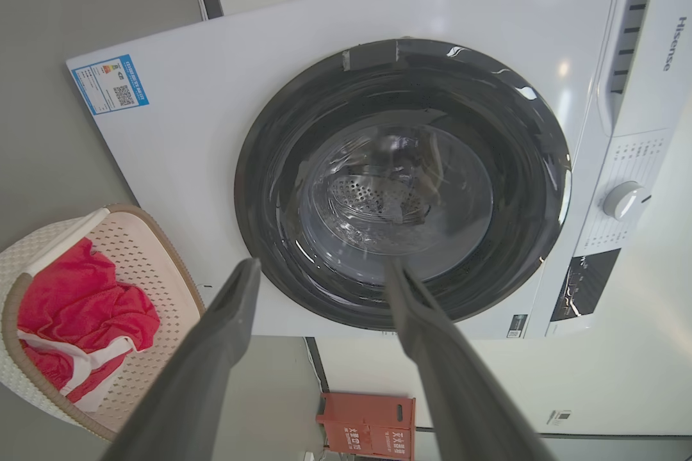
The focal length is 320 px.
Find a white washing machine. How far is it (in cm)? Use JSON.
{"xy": [343, 133], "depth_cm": 46.8}
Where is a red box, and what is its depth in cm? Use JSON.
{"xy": [369, 423], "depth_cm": 203.6}
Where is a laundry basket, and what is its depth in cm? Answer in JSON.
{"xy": [124, 232], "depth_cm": 47.7}
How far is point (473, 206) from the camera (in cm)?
51.1
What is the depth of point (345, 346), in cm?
178.5
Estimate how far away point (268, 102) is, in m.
0.45
